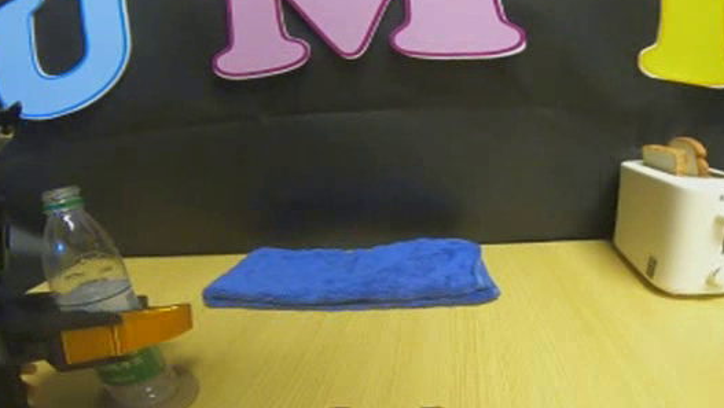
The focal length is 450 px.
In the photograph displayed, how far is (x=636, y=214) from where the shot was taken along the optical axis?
0.48 metres

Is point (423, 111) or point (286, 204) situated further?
point (286, 204)

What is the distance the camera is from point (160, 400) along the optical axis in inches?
12.16

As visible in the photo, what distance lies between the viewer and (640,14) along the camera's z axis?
0.43m

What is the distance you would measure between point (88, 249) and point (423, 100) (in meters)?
0.41

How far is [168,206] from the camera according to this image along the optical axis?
62.8 cm

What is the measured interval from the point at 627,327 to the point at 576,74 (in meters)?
0.35

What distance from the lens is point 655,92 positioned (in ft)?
1.54

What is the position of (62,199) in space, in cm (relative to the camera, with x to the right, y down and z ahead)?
(-21.8, -1.1, 26.7)

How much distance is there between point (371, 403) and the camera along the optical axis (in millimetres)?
308

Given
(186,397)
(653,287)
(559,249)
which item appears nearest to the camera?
(186,397)

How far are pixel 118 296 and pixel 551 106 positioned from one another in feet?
1.71

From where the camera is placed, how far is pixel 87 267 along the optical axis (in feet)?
0.86

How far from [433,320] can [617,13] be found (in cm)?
48.7

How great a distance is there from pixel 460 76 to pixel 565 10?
0.17m

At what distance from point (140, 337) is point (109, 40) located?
1.635 ft

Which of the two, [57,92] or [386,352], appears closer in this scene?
[386,352]

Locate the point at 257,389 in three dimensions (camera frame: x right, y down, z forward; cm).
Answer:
(-9.2, 17.8, 33.9)

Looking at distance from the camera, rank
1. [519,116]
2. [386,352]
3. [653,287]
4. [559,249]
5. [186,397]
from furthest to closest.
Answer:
[559,249]
[519,116]
[653,287]
[386,352]
[186,397]

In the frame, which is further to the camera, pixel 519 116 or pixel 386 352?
pixel 519 116

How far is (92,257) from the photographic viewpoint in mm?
267

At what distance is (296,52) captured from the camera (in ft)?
1.69

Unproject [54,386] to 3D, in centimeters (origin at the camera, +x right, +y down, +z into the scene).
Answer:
(-33.1, 20.4, 34.2)
